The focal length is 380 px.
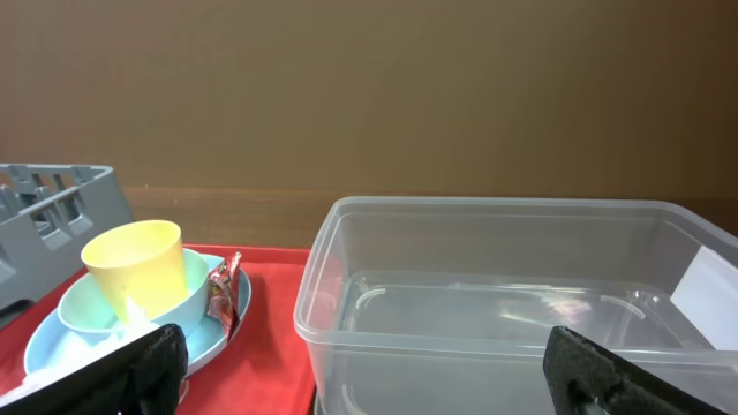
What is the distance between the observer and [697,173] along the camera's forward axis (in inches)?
21.42

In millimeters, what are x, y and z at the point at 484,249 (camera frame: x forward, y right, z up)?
(371, 118, -43)

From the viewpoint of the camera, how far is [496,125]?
1.800ft

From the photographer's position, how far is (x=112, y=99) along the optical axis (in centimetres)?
59.1

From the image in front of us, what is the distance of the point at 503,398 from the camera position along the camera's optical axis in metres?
0.220

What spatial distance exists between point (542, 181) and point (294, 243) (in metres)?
0.388

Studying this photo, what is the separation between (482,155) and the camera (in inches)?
22.45

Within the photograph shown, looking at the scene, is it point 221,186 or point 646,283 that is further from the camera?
point 221,186

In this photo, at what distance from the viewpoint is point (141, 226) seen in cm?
33.6

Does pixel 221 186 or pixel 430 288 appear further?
pixel 221 186

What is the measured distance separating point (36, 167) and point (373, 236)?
18.11 inches

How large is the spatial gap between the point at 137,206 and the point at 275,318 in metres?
0.366

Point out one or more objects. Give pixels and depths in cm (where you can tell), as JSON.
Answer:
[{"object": "clear tub", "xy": [496, 311]}, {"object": "small light blue bowl", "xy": [85, 310], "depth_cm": 31.7}]

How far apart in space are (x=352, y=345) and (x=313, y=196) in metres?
0.409

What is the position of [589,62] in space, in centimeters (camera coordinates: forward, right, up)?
(49.9, 30.1, 19.3)

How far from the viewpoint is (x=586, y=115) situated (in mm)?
528

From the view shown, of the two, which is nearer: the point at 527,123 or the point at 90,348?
the point at 90,348

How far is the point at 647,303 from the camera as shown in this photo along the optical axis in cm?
34.9
